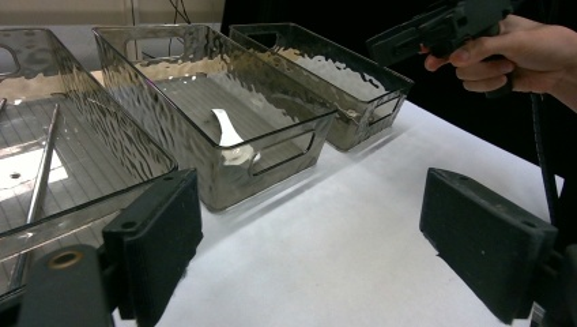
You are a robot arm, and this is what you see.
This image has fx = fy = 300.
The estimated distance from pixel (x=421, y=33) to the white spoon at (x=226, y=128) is 0.223 m.
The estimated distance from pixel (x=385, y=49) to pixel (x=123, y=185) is 0.275 m.
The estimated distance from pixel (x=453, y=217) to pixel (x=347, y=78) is 0.465 m.
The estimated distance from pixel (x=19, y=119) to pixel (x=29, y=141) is 0.041 m.
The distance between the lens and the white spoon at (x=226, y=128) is 0.345 m.
